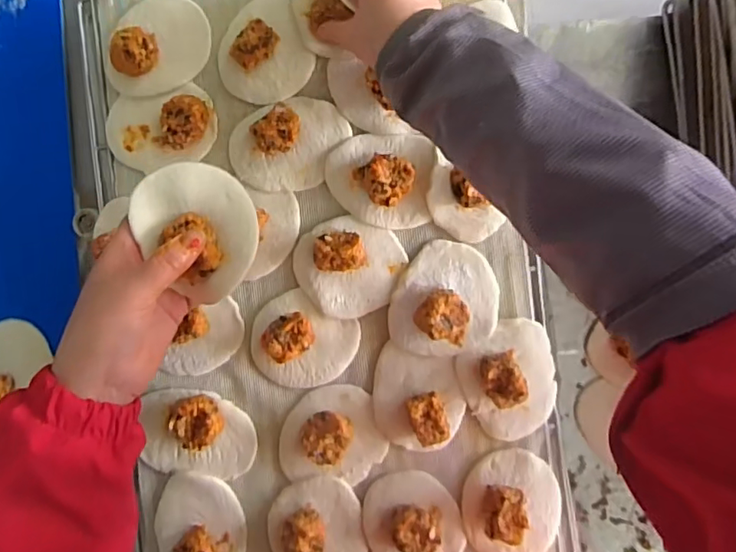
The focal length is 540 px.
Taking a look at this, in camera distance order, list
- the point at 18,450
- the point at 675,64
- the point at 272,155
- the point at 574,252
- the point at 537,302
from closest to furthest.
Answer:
the point at 18,450 < the point at 574,252 < the point at 272,155 < the point at 537,302 < the point at 675,64

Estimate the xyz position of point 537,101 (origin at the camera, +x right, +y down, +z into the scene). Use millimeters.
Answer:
(100, -106, 335)

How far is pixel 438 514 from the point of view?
537mm

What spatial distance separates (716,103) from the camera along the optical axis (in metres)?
0.57

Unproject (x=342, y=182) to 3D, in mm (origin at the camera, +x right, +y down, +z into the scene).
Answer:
(-26, -89, 500)

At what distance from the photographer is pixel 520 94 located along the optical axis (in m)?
0.34

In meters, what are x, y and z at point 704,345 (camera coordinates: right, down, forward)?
(0.157, 0.031, 0.288)

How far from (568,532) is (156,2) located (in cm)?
63.0

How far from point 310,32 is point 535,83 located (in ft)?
0.76

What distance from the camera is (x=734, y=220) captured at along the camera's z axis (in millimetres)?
297

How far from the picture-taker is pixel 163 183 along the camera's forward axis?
0.36 metres

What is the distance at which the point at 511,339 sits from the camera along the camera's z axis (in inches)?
20.46

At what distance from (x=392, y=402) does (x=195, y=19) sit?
15.92 inches

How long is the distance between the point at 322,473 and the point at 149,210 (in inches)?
11.86

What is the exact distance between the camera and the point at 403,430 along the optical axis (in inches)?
20.72

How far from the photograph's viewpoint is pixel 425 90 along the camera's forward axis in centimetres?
37.6

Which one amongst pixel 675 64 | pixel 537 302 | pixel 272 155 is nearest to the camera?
pixel 272 155

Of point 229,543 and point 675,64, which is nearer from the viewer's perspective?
point 229,543

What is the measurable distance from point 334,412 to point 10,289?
16.94 inches

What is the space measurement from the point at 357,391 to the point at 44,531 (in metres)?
0.28

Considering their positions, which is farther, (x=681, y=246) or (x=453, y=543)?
(x=453, y=543)

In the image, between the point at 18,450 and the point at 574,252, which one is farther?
the point at 574,252

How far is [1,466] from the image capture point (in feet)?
0.94
